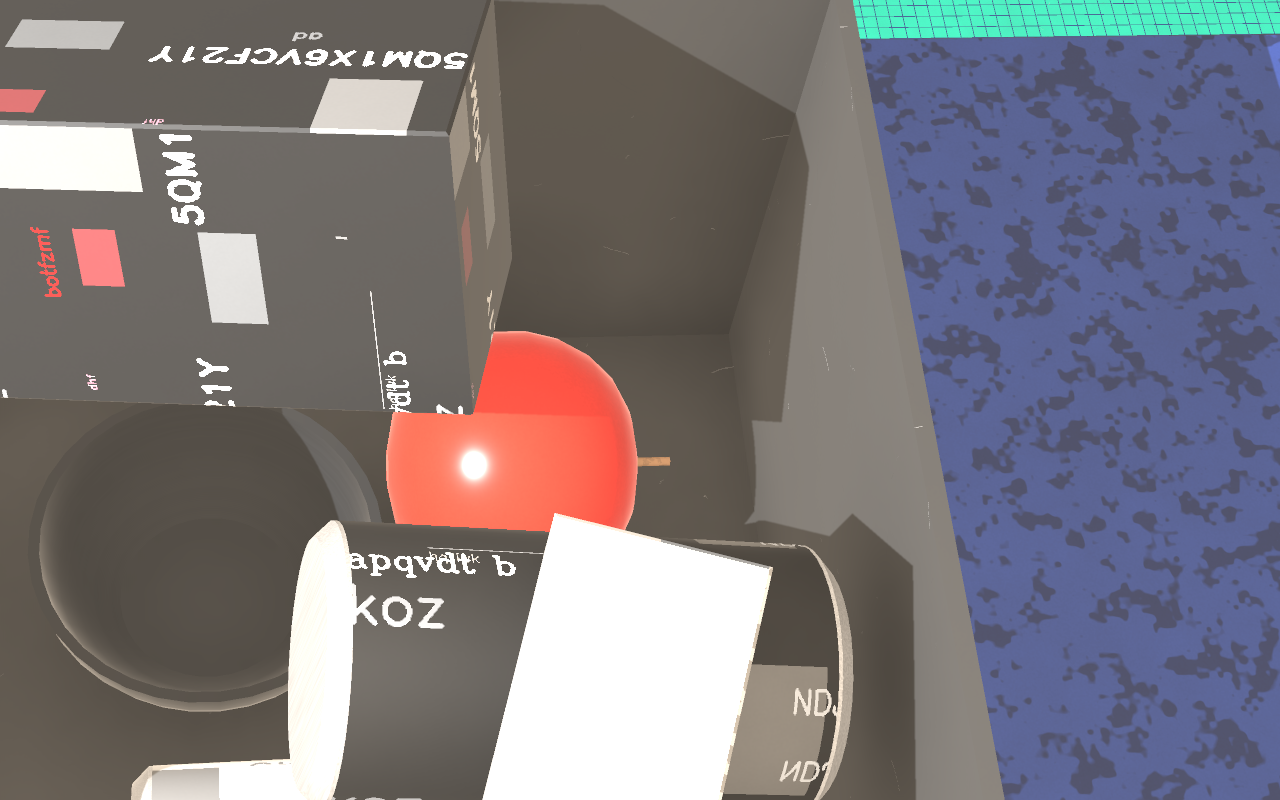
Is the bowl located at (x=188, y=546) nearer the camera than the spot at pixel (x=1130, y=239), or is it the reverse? bowl located at (x=188, y=546)
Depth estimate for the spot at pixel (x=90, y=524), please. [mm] 690
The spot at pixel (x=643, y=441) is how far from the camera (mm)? 747
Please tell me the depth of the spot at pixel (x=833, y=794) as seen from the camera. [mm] 650
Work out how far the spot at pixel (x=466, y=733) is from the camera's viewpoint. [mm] 536
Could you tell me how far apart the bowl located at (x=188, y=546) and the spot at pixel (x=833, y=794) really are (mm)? 200
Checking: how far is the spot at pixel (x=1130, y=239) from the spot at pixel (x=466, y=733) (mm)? 367
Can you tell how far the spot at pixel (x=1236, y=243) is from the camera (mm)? 820
